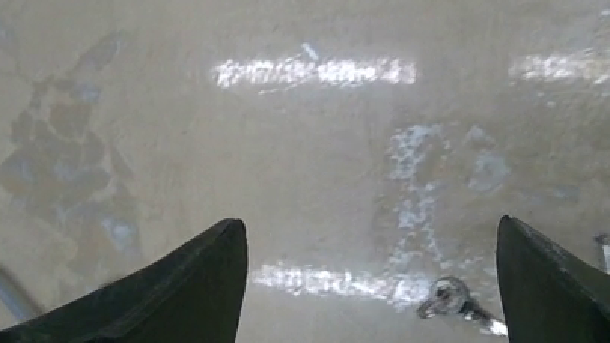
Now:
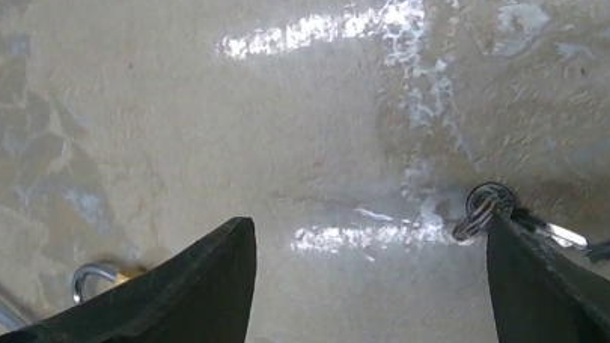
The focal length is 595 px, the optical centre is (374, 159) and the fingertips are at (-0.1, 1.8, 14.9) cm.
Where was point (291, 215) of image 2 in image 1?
[292, 273]
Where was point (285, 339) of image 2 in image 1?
out of view
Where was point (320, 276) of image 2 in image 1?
[306, 324]
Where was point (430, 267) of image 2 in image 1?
[395, 333]
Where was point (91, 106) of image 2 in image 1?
[141, 155]
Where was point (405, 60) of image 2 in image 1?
[404, 178]
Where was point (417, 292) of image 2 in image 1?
out of view
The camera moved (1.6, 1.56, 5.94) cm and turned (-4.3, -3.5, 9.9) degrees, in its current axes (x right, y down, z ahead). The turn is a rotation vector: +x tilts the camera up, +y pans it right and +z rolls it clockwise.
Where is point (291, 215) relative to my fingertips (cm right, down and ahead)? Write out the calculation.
In image 1: (292, 273)
Lens distortion: small
Corrected for the turn = (292, 273) rotated by (4.3, 3.5, -9.9) degrees = (346, 236)
Parallax in x = 346 − 291 = 55 px
Pixels from centre = 346 − 374 = -28 px
Depth = (focal length × move right − pixels from centre × move ahead) ÷ parallax = (595 × 1.6 − (-28) × 5.94) ÷ 55 = (952 − (-166.32)) ÷ 55 = 1118.32 ÷ 55 = 20.3 cm
Right of the camera = (x − centre x) × depth ÷ focal length = (291 − 374) × 20.3 ÷ 595 = -2.8 cm
Down from the camera = (y − centre y) × depth ÷ focal length = (215 − 159) × 20.3 ÷ 595 = 1.9 cm
From the fingertips = (right, down, depth) − fingertips = (-2.8, 1.9, 20.3) − (-0.1, 1.8, 14.9) = (-2.7, 0.1, 5.4) cm
Between the fingers? no
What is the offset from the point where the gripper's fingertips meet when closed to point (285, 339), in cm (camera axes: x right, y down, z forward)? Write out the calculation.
In image 1: out of view, so can't triangulate
Estimated depth ≈ 21.5 cm
Right of the camera = (x − centre x) × depth ÷ focal length = (285 − 374) × 21.5 ÷ 595 = -3.2 cm
Down from the camera = (y − centre y) × depth ÷ focal length = (339 − 159) × 21.5 ÷ 595 = 6.5 cm
From the fingertips = (right, down, depth) − fingertips = (-3.2, 6.5, 21.5) − (-0.1, 1.8, 14.9) = (-3.1, 4.7, 6.6) cm
Between the fingers? no
